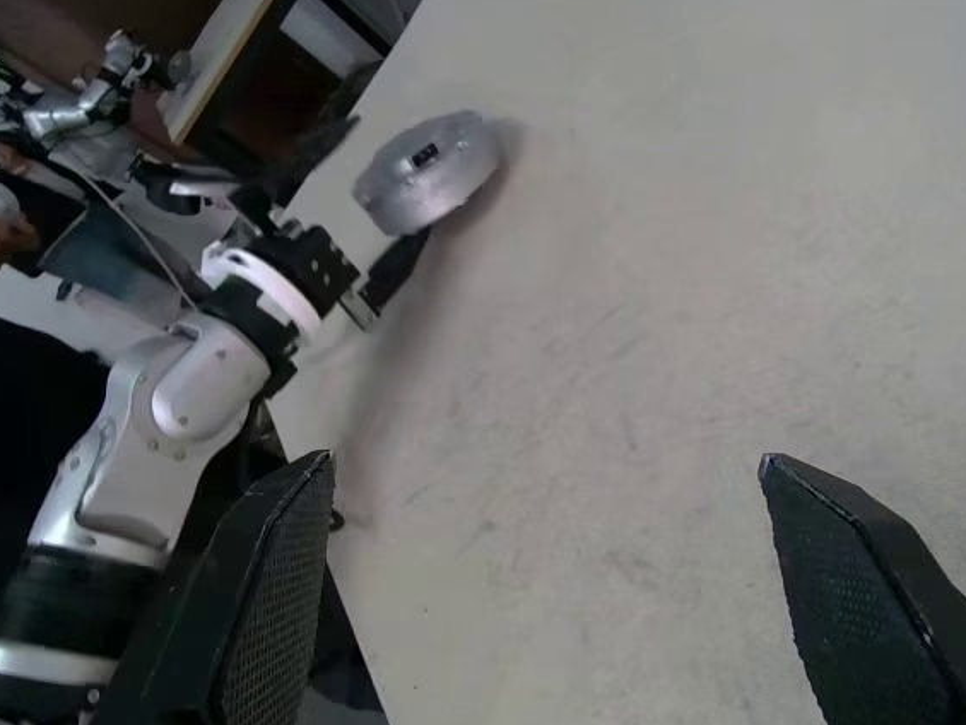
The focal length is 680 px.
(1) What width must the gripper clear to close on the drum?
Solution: 4 in
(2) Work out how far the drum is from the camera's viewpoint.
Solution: 15 in
